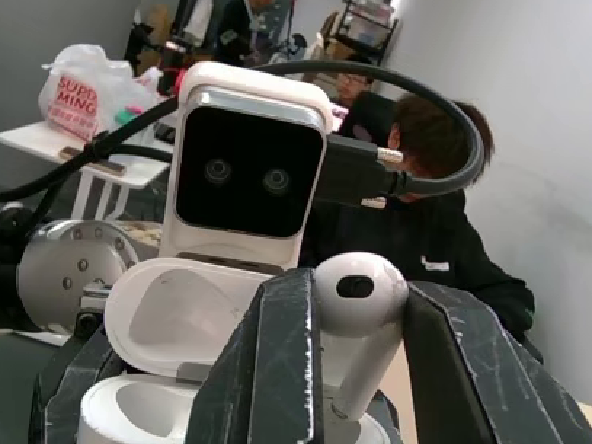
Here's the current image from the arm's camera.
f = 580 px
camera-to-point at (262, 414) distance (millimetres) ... 60
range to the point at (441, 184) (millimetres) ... 186
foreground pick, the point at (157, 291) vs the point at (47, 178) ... point at (157, 291)
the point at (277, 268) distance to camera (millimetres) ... 178
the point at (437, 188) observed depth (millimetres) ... 185
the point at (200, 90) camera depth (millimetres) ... 158
